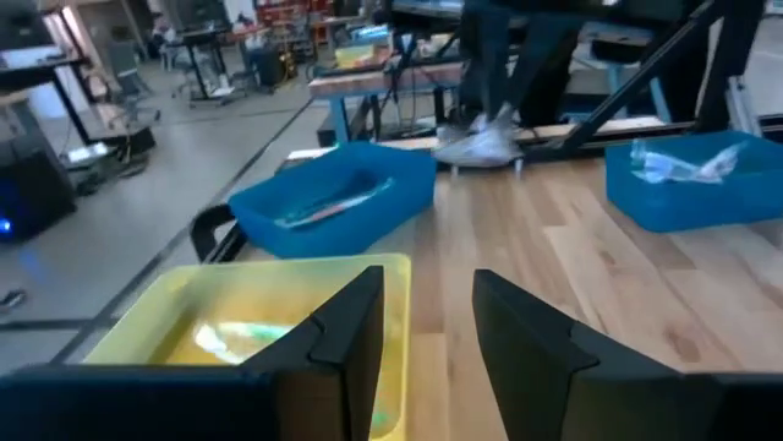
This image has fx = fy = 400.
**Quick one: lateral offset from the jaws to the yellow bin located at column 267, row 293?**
14.2 centimetres left

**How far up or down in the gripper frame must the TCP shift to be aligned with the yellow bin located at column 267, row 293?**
15.2 centimetres down

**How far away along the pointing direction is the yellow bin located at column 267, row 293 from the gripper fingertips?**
26.4 centimetres

